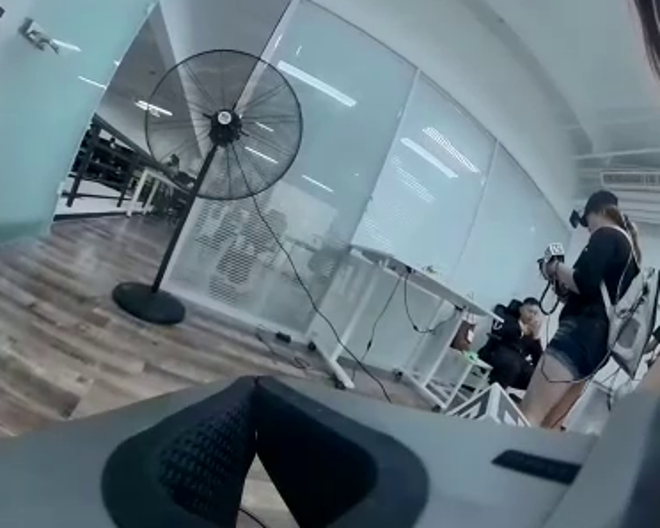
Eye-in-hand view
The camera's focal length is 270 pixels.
Query: Which one is closer to the lens, point (103, 119) or point (64, 163), in this image?
Result: point (64, 163)
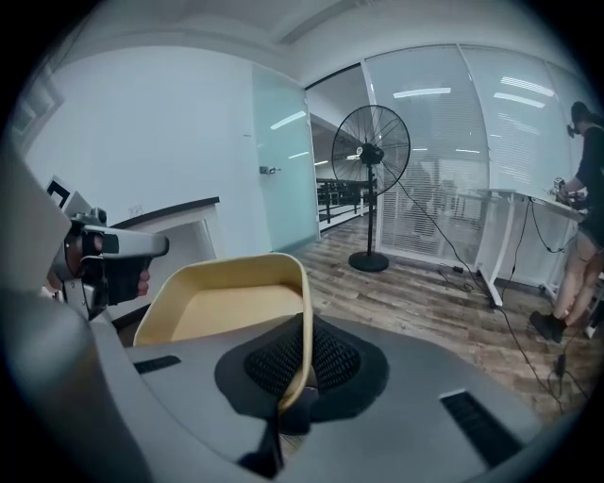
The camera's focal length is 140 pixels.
Query: Which one is closer to the lens, point (300, 163) or point (211, 134), in this image?
Result: point (211, 134)
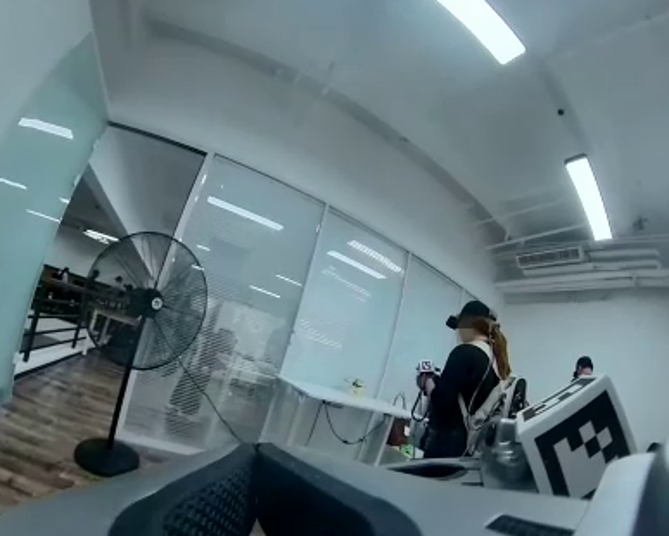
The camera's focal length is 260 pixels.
Query: Which one is closer to the lens, point (35, 237) or point (481, 184), in this image?
Result: point (35, 237)
